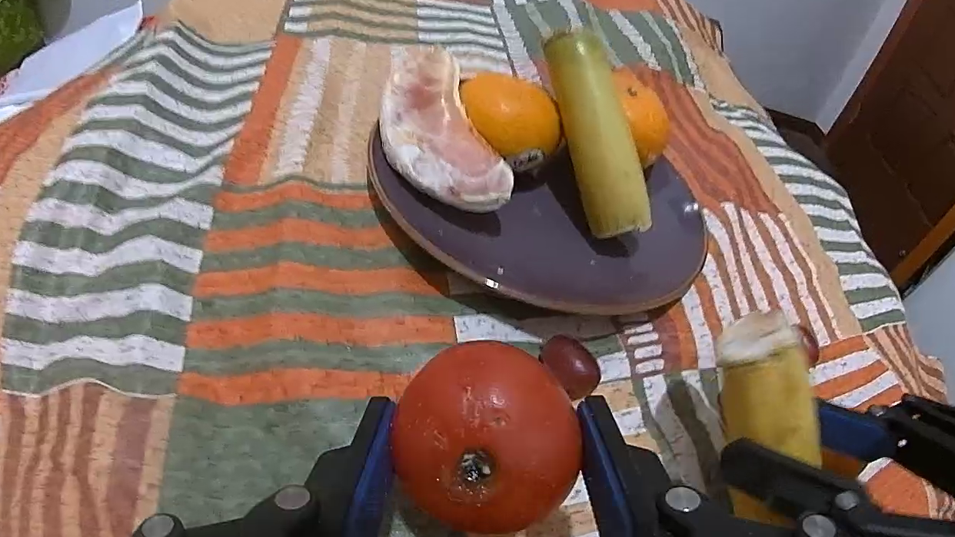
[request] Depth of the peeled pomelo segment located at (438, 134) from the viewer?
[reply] approx. 22.0 cm
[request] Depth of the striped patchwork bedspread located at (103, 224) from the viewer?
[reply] approx. 17.5 cm
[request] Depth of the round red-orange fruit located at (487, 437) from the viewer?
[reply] approx. 9.5 cm
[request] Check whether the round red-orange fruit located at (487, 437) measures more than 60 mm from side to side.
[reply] nope
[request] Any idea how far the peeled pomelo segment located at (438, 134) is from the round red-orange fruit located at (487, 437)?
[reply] approx. 16.5 cm
